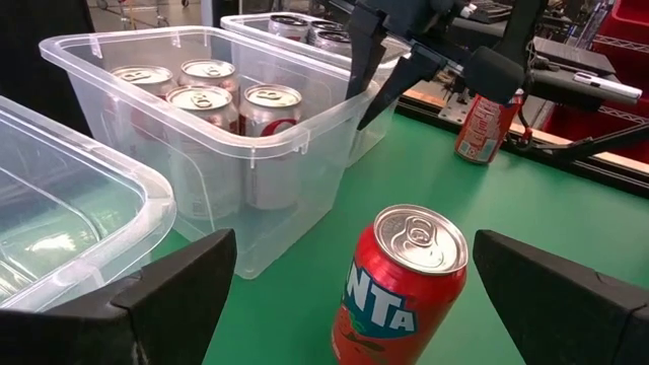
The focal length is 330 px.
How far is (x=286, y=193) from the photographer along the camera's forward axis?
258 millimetres

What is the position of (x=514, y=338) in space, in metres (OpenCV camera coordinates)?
(0.051, 0.041, 0.088)

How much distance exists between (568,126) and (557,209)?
191.6 centimetres

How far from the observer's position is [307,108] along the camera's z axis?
0.351m

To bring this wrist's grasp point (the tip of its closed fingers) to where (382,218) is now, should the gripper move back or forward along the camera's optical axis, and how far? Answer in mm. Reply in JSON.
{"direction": "forward", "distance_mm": 78}

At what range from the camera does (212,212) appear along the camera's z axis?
0.250 metres

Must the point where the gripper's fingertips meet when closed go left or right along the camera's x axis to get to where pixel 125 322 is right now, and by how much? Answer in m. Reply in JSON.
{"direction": "left", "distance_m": 0.045}

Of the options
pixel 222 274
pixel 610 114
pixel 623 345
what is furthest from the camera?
pixel 610 114

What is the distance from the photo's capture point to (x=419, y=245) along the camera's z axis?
175 mm

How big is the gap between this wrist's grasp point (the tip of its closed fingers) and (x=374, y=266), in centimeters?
7.0

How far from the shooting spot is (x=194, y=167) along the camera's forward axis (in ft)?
0.768

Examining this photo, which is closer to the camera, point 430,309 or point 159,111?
point 430,309

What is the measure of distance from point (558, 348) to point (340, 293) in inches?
8.85

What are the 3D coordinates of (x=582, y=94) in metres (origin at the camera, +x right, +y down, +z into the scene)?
(0.676, -0.241, 0.860)

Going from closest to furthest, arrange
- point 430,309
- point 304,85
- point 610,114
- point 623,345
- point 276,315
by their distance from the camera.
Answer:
1. point 623,345
2. point 430,309
3. point 276,315
4. point 304,85
5. point 610,114

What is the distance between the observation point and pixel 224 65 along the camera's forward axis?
350 mm

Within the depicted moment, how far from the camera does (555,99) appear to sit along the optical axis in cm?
90.0

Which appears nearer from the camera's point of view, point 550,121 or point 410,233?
point 410,233

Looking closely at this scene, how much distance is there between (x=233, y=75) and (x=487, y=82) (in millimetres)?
239

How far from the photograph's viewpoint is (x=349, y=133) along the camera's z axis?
298 millimetres

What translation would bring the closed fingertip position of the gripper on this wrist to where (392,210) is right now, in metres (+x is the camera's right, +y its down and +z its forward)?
(0.029, -0.005, 0.086)

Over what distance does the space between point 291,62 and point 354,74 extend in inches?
3.37

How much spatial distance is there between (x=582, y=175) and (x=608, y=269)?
0.782ft

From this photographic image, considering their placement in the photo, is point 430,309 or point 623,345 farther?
point 430,309

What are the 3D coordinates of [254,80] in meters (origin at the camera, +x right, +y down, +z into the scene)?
(-0.083, -0.120, 0.373)

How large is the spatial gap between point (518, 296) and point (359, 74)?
23.4 centimetres

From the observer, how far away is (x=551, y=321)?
7.6cm
